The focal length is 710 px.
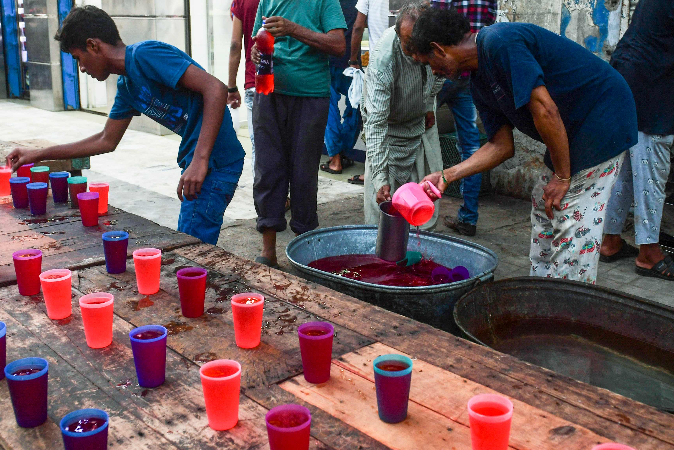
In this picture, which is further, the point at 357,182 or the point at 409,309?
the point at 357,182

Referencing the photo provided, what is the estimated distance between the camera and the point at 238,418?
1499 mm

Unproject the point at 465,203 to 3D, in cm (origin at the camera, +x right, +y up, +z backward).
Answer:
(93, 16, -518)

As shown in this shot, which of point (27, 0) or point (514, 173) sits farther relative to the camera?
point (27, 0)

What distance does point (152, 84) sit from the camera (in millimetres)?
3117

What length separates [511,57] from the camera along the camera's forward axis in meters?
2.69

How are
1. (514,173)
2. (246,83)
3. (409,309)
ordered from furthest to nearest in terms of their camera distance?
(514,173) > (246,83) > (409,309)

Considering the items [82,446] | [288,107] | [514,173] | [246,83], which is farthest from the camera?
[514,173]

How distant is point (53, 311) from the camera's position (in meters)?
2.00

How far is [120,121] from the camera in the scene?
341cm

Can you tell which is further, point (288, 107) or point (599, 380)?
point (288, 107)

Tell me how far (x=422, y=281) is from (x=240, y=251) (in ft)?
6.25

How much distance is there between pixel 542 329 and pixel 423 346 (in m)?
1.40

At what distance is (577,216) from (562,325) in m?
0.47

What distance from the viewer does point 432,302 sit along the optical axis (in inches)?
114

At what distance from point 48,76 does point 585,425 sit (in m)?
12.1

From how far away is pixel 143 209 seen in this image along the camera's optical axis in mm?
5872

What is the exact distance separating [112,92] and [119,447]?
9872mm

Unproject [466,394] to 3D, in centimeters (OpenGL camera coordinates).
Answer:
(29, -38, -161)

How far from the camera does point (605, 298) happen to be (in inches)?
117

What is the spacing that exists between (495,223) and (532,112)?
110 inches

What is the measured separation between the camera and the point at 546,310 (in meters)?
3.09

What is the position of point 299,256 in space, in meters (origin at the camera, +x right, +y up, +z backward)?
(-0.18, -0.15, -3.42)
